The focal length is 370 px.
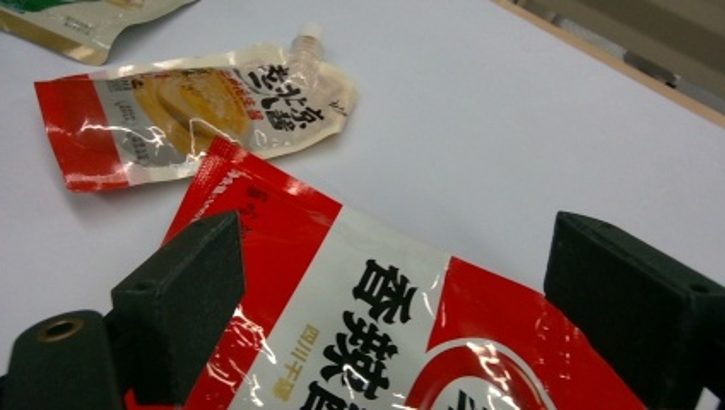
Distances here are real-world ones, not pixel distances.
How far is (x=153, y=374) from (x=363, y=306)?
0.307 feet

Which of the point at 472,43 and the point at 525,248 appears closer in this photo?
the point at 525,248

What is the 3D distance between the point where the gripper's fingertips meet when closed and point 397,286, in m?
0.055

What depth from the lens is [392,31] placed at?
0.314 metres

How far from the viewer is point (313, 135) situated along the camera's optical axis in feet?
0.676

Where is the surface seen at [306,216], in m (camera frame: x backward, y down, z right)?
(-0.164, 0.005, -0.024)

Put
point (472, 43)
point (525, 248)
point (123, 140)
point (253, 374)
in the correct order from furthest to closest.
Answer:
point (472, 43) > point (525, 248) > point (123, 140) > point (253, 374)

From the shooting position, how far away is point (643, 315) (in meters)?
0.069

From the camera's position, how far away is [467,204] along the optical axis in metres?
0.206

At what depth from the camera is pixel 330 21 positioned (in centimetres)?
30.4

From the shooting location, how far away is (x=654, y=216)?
0.231 m

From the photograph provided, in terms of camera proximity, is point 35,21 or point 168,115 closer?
point 168,115

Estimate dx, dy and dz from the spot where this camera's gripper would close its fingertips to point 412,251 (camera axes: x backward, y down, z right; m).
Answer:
(-0.064, 0.016, 0.015)

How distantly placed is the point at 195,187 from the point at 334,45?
173mm

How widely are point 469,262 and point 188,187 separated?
0.443ft

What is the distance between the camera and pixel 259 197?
159 millimetres

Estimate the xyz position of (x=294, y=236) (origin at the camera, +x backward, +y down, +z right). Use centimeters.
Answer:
(-15.1, 1.3, -2.7)

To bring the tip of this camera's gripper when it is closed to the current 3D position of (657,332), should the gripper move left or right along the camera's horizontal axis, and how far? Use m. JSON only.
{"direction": "right", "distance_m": 0.044}

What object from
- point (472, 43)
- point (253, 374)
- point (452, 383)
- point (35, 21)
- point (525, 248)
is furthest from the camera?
point (472, 43)

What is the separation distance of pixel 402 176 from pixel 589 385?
0.418 ft

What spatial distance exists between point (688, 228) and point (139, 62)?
35.6 cm

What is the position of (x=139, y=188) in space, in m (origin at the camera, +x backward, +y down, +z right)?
(-0.170, -0.007, -0.103)

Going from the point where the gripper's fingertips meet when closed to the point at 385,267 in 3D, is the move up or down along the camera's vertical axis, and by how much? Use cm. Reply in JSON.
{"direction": "down", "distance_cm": 2.1}

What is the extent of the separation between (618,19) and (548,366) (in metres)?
1.399

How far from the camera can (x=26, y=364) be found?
50 millimetres

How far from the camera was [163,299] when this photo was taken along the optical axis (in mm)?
61

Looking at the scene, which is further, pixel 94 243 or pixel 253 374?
pixel 94 243
